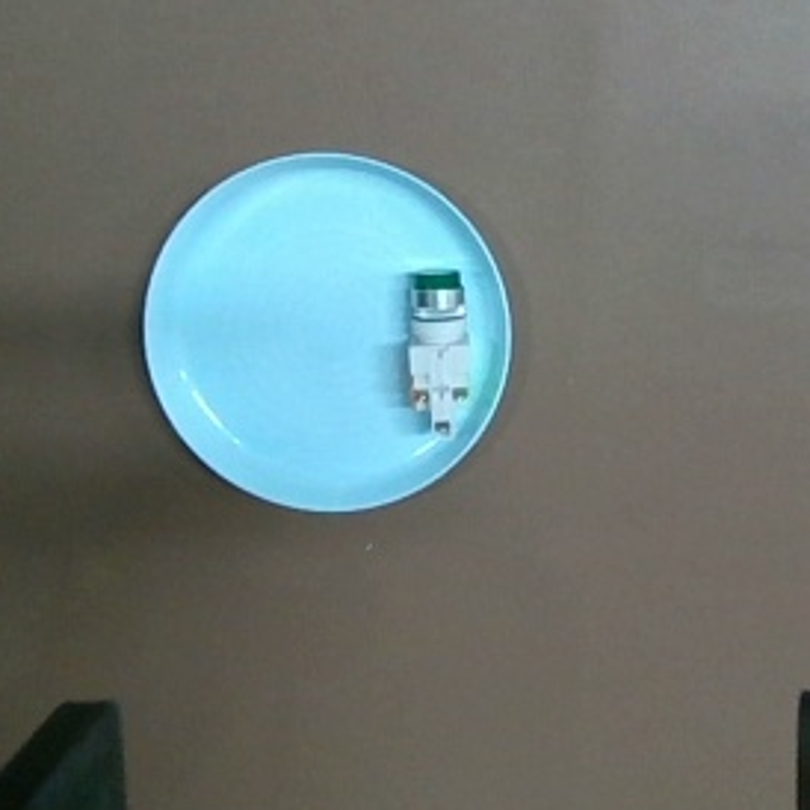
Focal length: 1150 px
Q1. Edge to edge, how wide is the light blue plate? Tell me briefly.
A1. About 18.5 centimetres.

Q2. What's the depth to the light blue plate? Tell me briefly.
A2. Its depth is about 59.0 centimetres.

